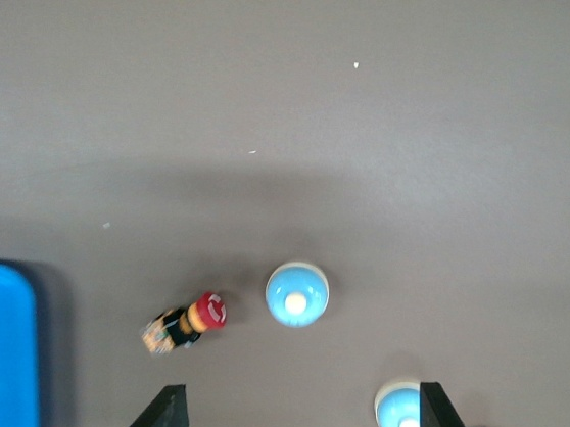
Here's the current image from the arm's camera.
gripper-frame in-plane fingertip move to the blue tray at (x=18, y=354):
left: 32 centimeters and down: 9 centimeters
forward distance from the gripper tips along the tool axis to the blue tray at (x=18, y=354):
26 centimeters
